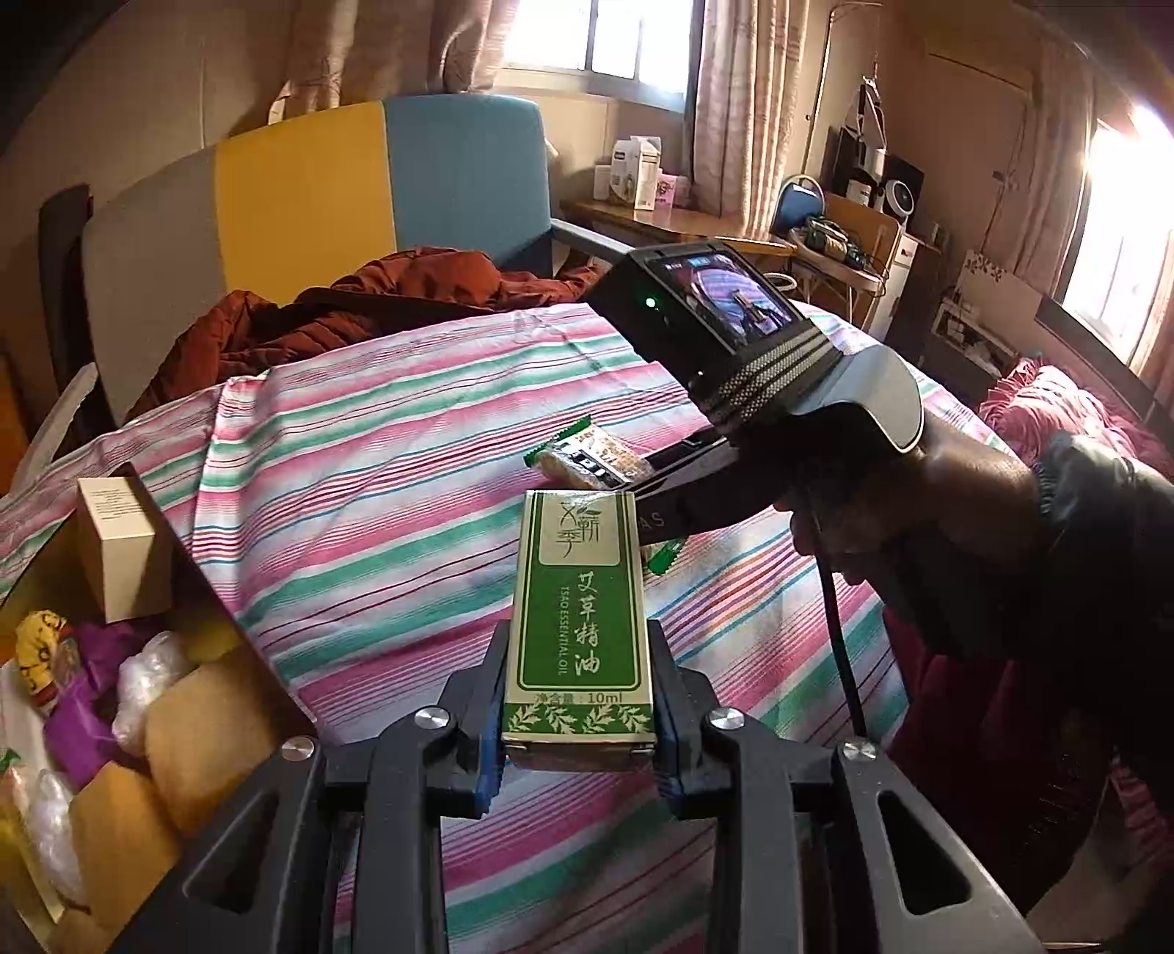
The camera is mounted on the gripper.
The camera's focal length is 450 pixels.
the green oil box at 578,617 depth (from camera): 10.3 centimeters
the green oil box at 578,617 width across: 3.2 centimeters
